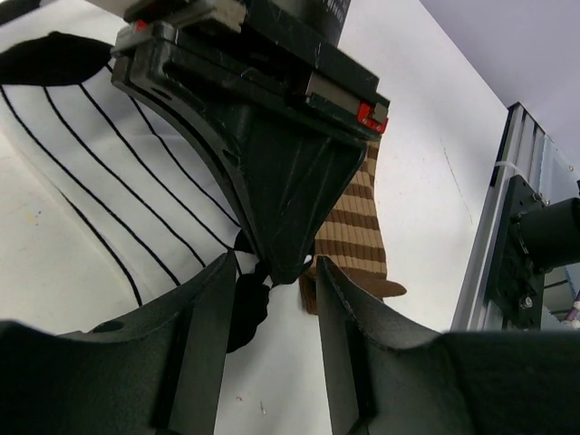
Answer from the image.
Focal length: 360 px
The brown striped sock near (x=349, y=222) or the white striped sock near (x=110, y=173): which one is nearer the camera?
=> The white striped sock
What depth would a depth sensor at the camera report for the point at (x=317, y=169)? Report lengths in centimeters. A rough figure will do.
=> Approximately 16 cm
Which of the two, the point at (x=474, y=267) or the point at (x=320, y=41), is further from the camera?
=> The point at (x=474, y=267)
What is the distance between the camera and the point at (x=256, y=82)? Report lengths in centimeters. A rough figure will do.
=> Approximately 12 cm
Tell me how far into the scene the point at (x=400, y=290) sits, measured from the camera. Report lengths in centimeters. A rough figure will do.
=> Approximately 24 cm
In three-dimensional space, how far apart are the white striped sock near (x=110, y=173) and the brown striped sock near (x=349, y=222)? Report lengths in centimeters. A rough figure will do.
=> Approximately 16 cm
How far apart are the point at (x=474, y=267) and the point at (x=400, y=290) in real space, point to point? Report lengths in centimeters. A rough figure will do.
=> Approximately 14 cm
